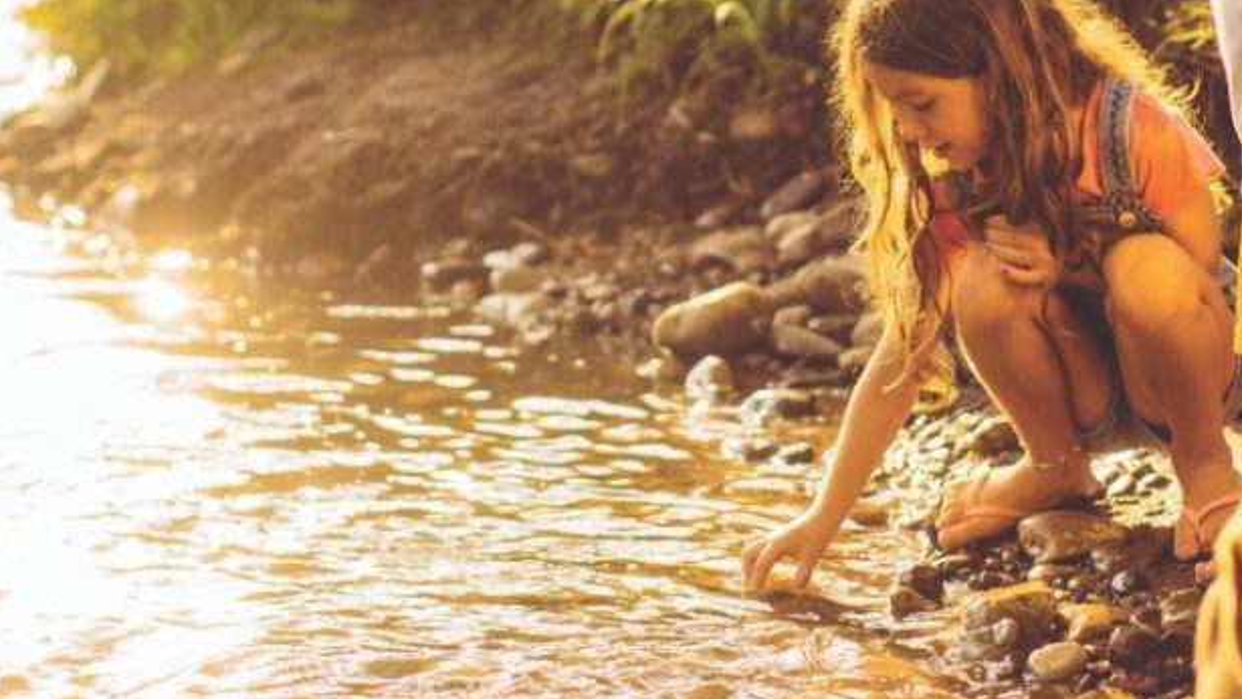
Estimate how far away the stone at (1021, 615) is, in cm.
405.5
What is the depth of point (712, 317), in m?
5.711
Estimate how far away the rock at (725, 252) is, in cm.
608.2
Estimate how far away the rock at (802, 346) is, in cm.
560.5
